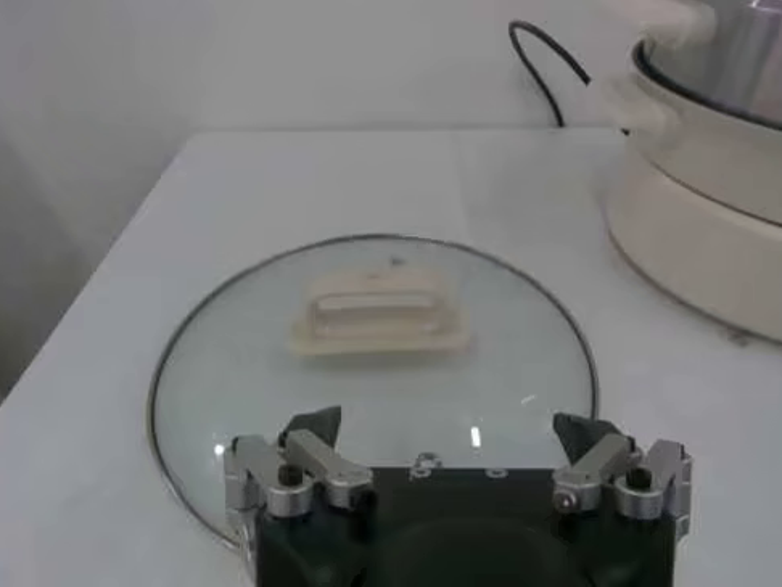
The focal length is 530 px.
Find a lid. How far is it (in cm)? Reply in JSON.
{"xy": [456, 394], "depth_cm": 32.6}
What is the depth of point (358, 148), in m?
0.600
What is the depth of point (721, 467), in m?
0.298
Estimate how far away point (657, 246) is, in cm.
39.3
